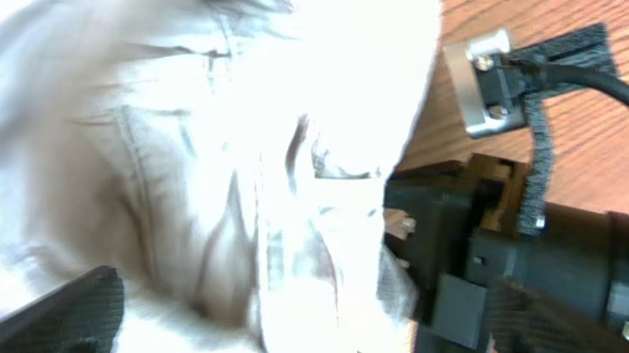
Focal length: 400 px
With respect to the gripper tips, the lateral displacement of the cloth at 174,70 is 2.3 in to the left.
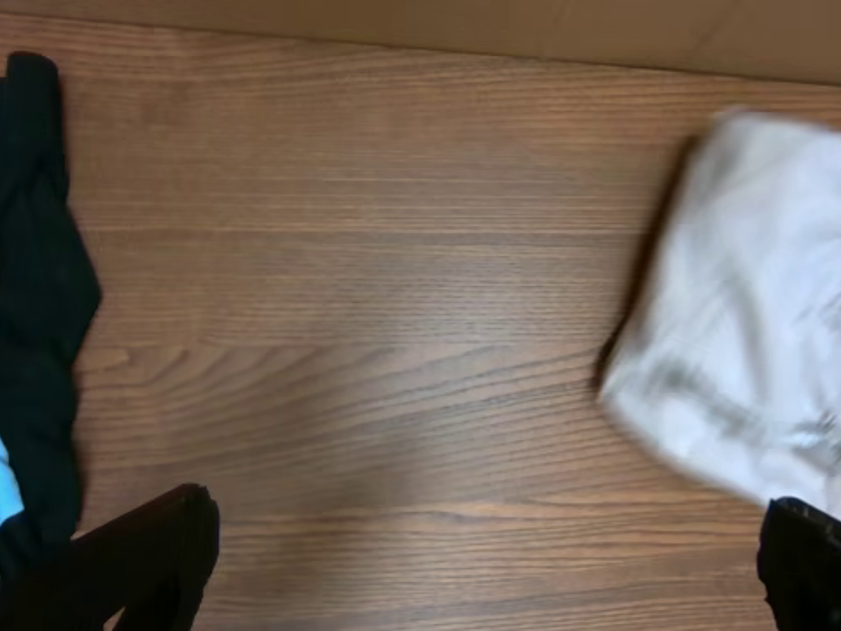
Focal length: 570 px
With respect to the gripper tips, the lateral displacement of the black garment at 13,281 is 12.6 in to the left.
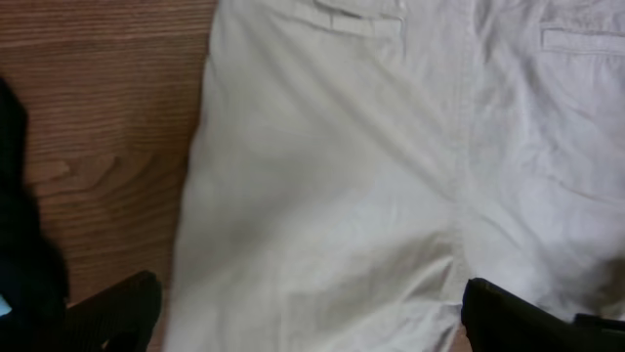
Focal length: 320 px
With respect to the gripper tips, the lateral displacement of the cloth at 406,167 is 3.5 in to the right.
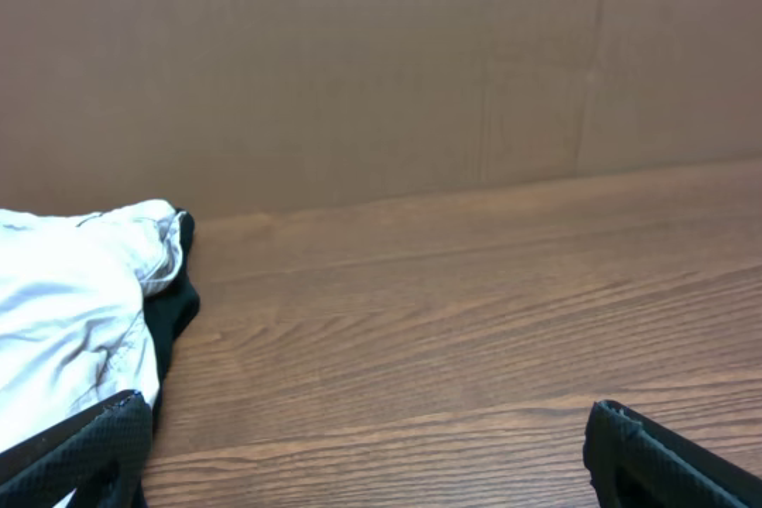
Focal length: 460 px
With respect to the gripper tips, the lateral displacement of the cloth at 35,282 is 9.2 in to the left.
